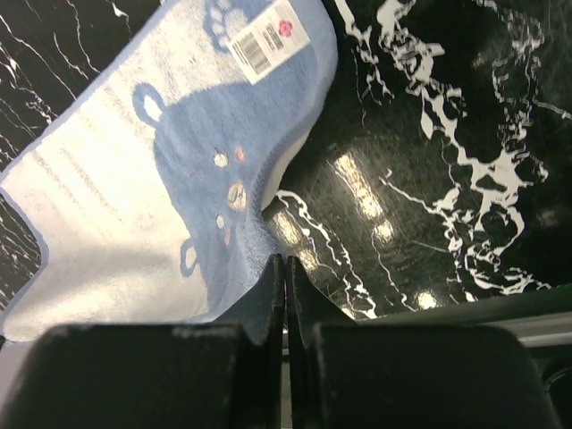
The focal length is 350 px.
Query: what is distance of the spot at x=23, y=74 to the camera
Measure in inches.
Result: About 12.7 inches from the camera.
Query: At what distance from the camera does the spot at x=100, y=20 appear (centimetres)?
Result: Approximately 26.1 centimetres.
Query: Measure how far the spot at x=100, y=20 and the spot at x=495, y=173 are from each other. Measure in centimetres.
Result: approx 30.0 centimetres
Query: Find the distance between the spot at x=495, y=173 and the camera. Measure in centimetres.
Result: The spot at x=495, y=173 sits about 21.3 centimetres away.
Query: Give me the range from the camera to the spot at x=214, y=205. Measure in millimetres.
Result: 312 millimetres, roughly.
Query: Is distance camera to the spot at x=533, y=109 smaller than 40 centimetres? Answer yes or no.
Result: Yes.
